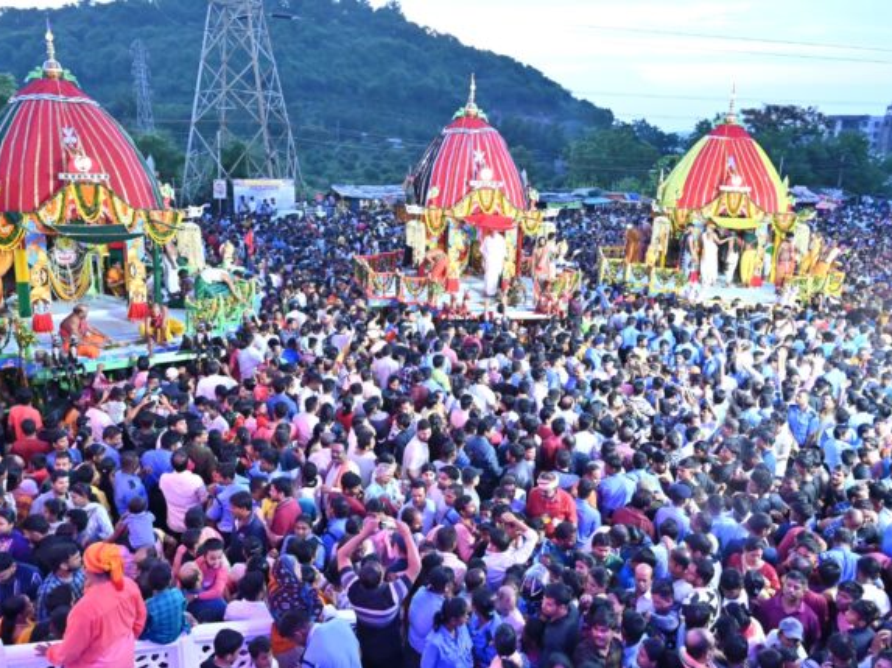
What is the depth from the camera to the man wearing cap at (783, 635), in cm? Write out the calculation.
Edges: (763, 646), (804, 646)
Real size across the line of sight ≈ 23.1 cm
Size in pixels = 804 - 763 = 41 px
Focal length ≈ 820 px
Distance = focal length · real size / size in pixels = 820 · 23.1 / 41 = 462.0 cm
